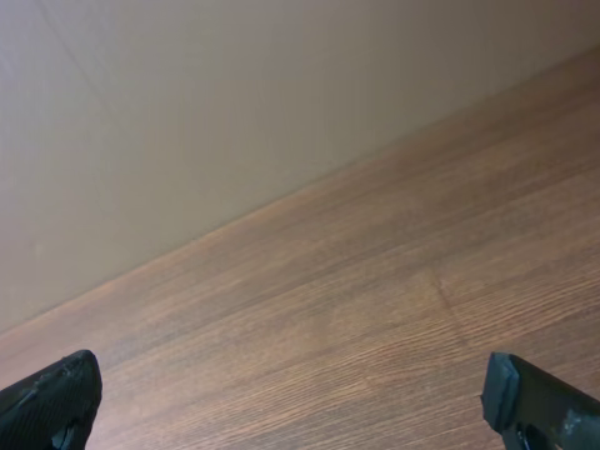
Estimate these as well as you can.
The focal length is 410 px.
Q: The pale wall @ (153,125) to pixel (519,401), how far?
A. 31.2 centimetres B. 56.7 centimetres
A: B
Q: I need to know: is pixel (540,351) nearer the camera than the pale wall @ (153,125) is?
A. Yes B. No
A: A
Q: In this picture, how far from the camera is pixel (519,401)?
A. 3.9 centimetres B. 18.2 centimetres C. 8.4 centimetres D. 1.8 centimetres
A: C
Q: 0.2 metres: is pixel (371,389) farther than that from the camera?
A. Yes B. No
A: A
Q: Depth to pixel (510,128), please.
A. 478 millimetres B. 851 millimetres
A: A
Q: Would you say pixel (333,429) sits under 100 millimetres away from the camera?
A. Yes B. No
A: B
